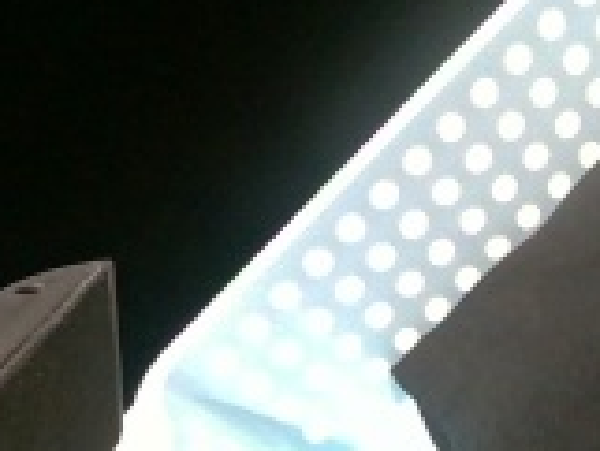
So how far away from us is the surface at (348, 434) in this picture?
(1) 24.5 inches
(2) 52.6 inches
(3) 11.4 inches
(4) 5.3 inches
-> (3) 11.4 inches
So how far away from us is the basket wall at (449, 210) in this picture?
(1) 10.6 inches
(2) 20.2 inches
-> (1) 10.6 inches
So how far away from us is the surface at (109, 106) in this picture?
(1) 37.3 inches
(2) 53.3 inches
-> (1) 37.3 inches
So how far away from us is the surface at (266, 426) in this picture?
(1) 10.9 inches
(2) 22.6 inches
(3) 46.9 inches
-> (1) 10.9 inches
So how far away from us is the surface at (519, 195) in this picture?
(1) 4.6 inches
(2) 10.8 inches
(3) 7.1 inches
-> (2) 10.8 inches
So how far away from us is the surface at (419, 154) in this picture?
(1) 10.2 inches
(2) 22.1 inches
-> (1) 10.2 inches
